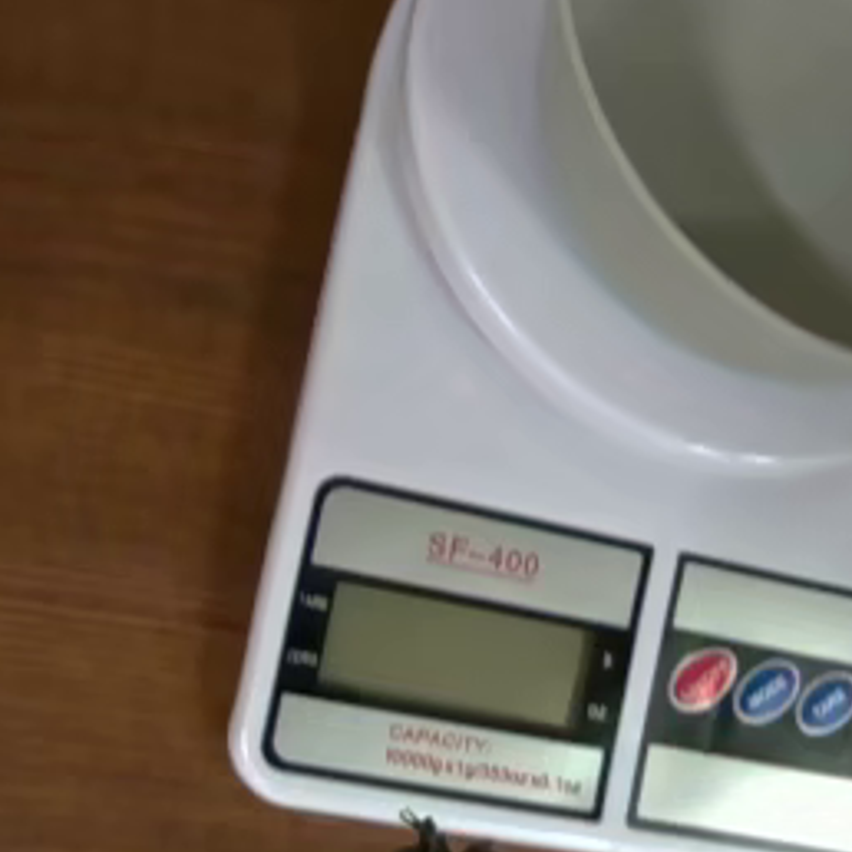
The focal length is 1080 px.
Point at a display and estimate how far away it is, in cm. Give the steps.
Pixel: (440, 655)
Opposite edges: (329, 633), (579, 682)
Size in the image = sqrt((579 - 329)^2 + (682 - 633)^2) = 255 px
Real size ≈ 5.0 cm
Distance from the camera = focal length * real size / size in the image = 1080 * 5.0 / 255 = 21.2 cm
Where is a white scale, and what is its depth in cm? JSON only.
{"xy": [615, 652], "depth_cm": 21.5}
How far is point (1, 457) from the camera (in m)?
0.210
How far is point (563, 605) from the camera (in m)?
0.212
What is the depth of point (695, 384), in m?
0.200
